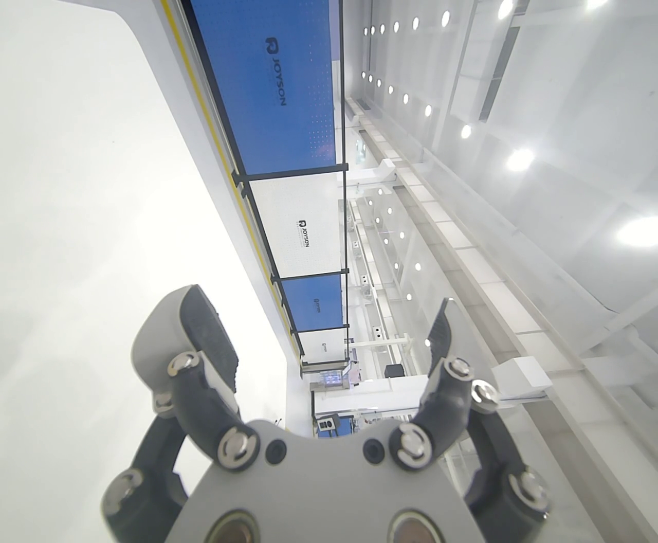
**Question:** Point (571, 449) is how far from the camera?
(a) 2.7 metres (b) 4.9 metres
**Answer:** a

**Question:** What depth would a depth sensor at the camera report for point (175, 51)?
(a) 1.3 metres (b) 2.1 metres
**Answer:** a

**Question:** Which of point (498, 84) and point (415, 38) is the camera farther from?
(a) point (498, 84) (b) point (415, 38)
**Answer:** b

**Question:** I'd like to know which is nearer the camera: point (141, 458) or point (459, 88).
(a) point (459, 88) (b) point (141, 458)
**Answer:** b

**Question:** How far does the camera sit from point (455, 287)?
(a) 13.1 metres (b) 4.1 metres (c) 7.3 metres (d) 23.3 metres
**Answer:** b

**Question:** Next, the distance between point (175, 51) and point (141, 458).
(a) 2.0 metres (b) 1.0 metres
**Answer:** a

